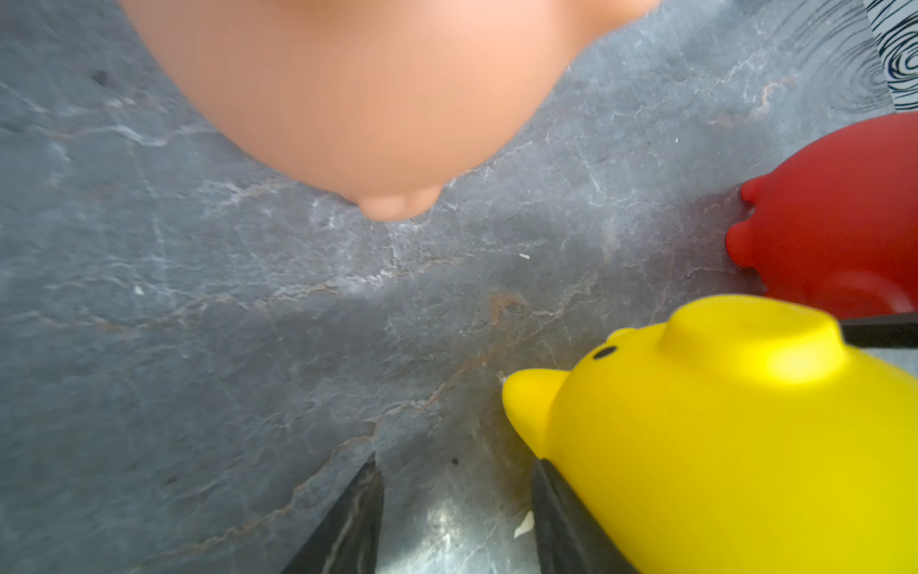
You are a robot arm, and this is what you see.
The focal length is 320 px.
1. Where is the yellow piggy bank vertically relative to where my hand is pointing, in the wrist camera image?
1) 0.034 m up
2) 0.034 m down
1
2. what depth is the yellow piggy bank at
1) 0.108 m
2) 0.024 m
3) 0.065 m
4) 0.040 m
3
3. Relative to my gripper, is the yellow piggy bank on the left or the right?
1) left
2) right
2
